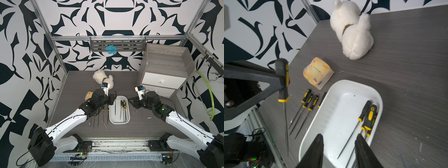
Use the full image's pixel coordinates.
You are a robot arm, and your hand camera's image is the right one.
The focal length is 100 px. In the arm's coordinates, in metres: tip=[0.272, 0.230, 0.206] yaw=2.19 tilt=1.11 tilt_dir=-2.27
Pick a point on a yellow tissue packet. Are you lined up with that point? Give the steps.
Yellow tissue packet: at (318, 72)
Where the gripper would land if it went straight down: (375, 146)
Error right in the picture ≈ -0.181 m
Error up in the picture ≈ 0.247 m
Picture right, in the arm's axes = (cos(yaw), sin(yaw)) = (cos(2.19), sin(2.19)) = (-0.580, 0.814)
Picture up, in the arm's axes = (-sin(yaw), cos(yaw)) = (-0.814, -0.580)
Move = error right * picture right + error up * picture up = -0.181 * (-0.580, 0.814) + 0.247 * (-0.814, -0.580) = (-0.096, -0.291) m
Goal = tip + move = (0.272, 0.230) + (-0.096, -0.291) = (0.176, -0.061) m
Length of the move = sqrt((-0.096)^2 + (-0.291)^2) = 0.306 m
Lined up (within 0.02 m)? 0.306 >= 0.02, so no
